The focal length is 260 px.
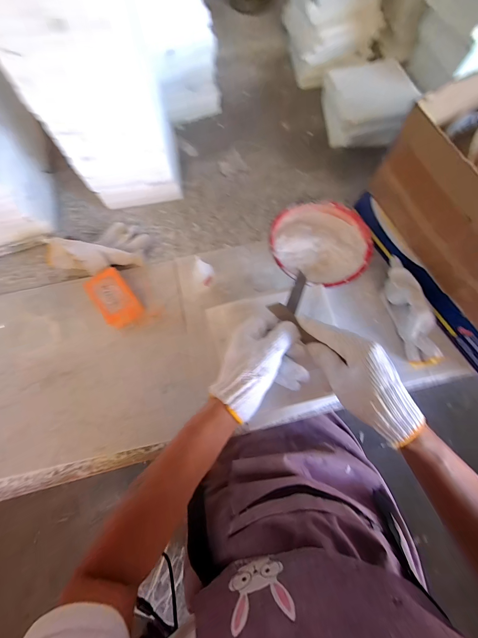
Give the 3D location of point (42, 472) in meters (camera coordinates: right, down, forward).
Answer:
(-0.294, 0.229, 0.390)

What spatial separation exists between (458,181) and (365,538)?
16.97 inches

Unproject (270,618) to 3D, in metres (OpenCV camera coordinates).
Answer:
(0.023, 0.216, 0.187)

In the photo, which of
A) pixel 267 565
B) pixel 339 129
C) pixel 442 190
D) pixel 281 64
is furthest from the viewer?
pixel 281 64

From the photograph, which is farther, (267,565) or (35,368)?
(35,368)

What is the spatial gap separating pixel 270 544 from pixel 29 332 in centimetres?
46.7

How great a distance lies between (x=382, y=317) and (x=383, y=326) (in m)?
0.016

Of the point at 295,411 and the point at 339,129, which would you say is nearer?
the point at 295,411

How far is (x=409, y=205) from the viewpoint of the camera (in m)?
0.371

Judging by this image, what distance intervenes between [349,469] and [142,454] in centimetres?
33.7

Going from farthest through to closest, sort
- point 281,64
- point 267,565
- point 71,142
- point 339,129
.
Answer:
point 281,64 → point 339,129 → point 71,142 → point 267,565

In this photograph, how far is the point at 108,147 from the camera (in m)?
0.402

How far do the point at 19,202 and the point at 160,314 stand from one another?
31.6 centimetres

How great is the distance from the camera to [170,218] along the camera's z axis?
1.712ft

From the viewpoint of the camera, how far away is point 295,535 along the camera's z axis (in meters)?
0.303

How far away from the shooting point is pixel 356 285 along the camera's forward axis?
0.463 metres

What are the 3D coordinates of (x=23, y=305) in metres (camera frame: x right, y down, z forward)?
(-0.363, -0.022, 0.438)

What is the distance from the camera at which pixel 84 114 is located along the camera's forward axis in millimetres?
364

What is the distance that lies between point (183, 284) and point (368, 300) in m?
0.327

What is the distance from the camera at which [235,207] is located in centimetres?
53.4

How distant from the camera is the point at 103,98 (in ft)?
1.172

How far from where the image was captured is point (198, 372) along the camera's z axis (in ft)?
1.391

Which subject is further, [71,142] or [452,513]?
[71,142]
